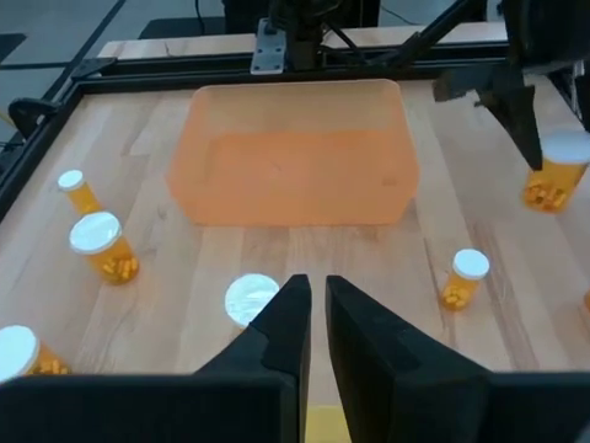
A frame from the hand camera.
If this photo were rotated 180 degrees, would the white cap at (6, 355) end up to the left or right of the small bottle at (97, 240)?
Options: left | right
right
A horizontal scan of the image sees the small bottle at (97, 240) before the white cap at (6, 355). At which edge, left or right, does the scan finish?
Options: left | right
left
